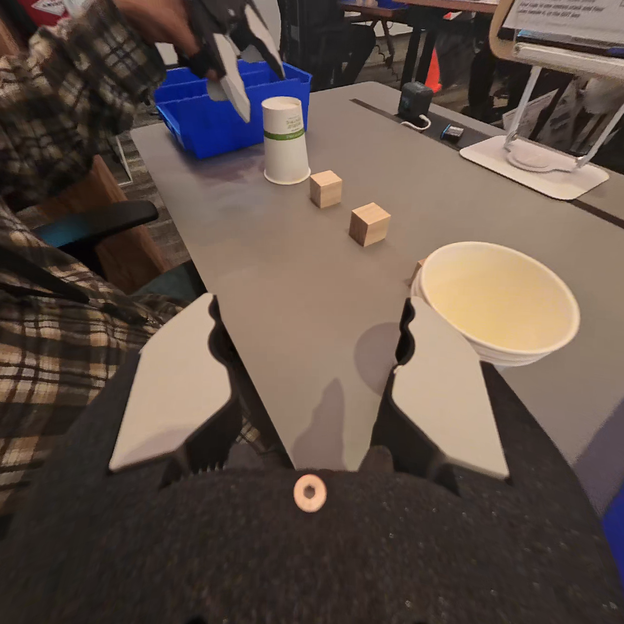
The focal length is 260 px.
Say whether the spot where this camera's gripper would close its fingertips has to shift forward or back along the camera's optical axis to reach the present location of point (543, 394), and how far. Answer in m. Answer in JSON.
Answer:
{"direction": "forward", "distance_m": 0.107}

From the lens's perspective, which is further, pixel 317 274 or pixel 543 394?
pixel 317 274

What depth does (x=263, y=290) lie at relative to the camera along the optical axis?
0.33m

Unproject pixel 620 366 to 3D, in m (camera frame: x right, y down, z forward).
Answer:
(0.314, 0.055, 0.266)

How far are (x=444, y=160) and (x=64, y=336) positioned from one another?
0.67m

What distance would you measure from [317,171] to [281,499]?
556 mm

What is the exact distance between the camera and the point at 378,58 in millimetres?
4034

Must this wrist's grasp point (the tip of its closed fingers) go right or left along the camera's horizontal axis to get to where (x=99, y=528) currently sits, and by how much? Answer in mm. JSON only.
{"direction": "left", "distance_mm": 38}

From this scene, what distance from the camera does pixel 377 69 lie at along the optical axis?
12.260 ft

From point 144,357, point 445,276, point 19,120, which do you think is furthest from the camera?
point 19,120

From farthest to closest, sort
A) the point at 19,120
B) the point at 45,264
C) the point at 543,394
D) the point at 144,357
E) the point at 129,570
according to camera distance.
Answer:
the point at 19,120 > the point at 45,264 > the point at 543,394 > the point at 144,357 > the point at 129,570

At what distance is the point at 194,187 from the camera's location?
18.79 inches

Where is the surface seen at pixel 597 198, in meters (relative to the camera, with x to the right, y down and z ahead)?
(0.484, -0.193, 0.444)

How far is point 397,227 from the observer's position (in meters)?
0.41

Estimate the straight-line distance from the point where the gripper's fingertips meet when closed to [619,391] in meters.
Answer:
0.32

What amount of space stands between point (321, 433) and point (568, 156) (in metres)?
0.72

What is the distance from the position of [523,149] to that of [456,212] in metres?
0.29

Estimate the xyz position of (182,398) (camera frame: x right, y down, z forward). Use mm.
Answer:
(-35, 23, 71)

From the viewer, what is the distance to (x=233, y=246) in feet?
1.25

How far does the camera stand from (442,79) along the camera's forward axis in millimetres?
2361

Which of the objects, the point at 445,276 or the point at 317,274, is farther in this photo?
the point at 317,274

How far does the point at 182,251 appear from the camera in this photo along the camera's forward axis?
4.900 ft

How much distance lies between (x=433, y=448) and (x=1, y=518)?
0.28 meters

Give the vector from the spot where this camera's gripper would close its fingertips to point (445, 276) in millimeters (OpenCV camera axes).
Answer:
(100, -18, 52)

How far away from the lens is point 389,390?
2.95 inches

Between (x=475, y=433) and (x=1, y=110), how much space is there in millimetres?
543
